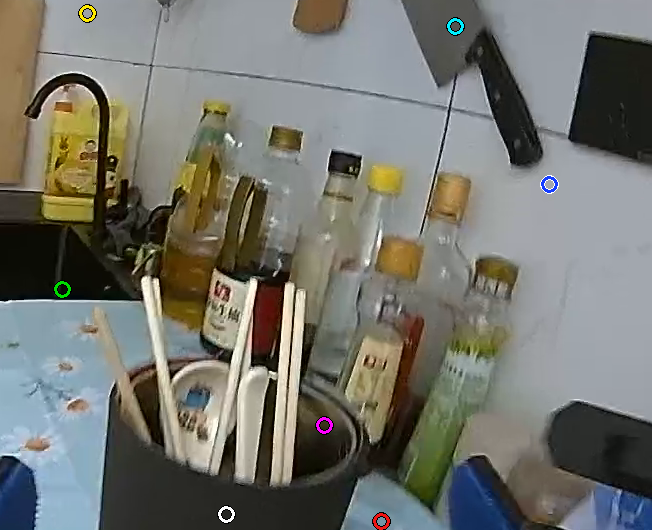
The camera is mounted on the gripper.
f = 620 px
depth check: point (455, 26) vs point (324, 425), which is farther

Point (455, 26).

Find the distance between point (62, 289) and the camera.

109.0 centimeters.

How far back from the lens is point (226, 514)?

19.7 centimeters.

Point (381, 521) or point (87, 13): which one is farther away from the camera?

Point (87, 13).

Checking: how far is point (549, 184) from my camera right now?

47.1 centimeters.

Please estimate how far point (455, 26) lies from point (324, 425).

40.6 centimeters.

